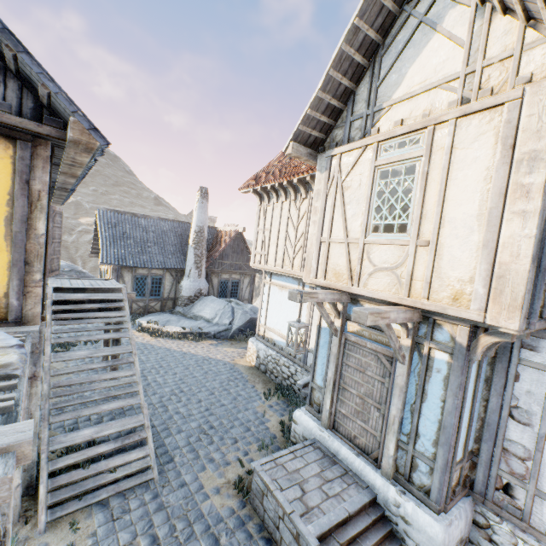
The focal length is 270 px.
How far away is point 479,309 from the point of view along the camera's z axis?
11.9 ft

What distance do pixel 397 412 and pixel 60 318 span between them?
7626 mm

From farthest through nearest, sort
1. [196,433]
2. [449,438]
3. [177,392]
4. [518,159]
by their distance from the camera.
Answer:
1. [177,392]
2. [196,433]
3. [449,438]
4. [518,159]

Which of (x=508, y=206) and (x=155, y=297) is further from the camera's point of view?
(x=155, y=297)

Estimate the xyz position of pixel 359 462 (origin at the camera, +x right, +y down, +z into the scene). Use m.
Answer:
(1.59, 3.49, 5.02)

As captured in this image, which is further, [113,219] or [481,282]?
[113,219]

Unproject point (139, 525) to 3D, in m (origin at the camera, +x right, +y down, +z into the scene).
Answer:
(-2.15, 4.07, 4.41)

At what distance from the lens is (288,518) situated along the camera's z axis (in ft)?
13.4

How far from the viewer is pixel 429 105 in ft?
15.0

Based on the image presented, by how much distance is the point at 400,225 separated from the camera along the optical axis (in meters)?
4.66

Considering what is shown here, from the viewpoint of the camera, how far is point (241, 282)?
19453mm

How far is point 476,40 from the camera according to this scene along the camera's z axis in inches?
160

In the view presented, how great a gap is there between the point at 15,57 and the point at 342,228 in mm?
5436

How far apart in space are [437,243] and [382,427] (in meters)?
3.33

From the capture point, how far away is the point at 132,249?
15609 millimetres

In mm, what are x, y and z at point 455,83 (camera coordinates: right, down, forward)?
(2854, -2974, 4277)

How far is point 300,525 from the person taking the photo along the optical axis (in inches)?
154

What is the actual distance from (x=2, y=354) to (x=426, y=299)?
218 inches

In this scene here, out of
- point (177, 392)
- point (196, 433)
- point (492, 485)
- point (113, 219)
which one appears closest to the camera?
point (492, 485)

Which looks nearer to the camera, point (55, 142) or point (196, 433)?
point (55, 142)

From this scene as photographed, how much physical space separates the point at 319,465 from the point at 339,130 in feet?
22.9

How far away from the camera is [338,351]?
572 cm

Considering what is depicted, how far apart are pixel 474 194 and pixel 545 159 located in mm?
748
